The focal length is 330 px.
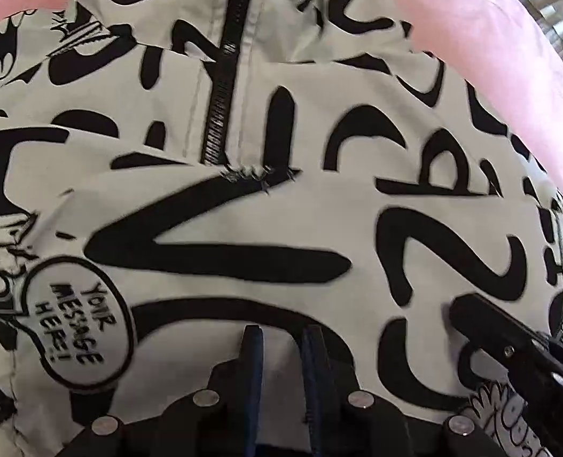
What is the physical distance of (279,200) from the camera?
0.139m

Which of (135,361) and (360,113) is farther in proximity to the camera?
(360,113)

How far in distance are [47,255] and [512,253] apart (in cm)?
24.7

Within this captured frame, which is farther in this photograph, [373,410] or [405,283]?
[405,283]

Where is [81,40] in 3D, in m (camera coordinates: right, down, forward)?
(-0.120, -0.118, 0.150)

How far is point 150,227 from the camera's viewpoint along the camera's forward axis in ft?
0.402

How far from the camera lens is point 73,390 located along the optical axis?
9.7 cm

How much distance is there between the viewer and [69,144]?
129 mm

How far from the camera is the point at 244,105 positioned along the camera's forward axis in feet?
0.548

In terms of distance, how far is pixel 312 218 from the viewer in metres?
0.141

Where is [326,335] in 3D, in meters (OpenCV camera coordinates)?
(0.018, 0.043, 0.127)

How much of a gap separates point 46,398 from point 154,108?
5.77 inches

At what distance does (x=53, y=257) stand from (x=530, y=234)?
0.271 meters

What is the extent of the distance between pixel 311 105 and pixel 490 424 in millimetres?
207

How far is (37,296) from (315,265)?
0.116 meters

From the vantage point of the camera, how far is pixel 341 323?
0.130 metres

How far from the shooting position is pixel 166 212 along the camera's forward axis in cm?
12.5

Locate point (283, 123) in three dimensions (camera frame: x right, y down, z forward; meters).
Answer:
(0.001, -0.056, 0.169)

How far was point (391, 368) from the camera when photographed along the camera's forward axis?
0.130 meters

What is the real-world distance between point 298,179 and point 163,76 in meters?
0.098

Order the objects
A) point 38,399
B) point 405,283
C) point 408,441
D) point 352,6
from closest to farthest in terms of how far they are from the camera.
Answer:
1. point 408,441
2. point 38,399
3. point 405,283
4. point 352,6

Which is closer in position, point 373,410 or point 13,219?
point 373,410

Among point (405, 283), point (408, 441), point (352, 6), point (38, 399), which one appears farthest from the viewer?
point (352, 6)
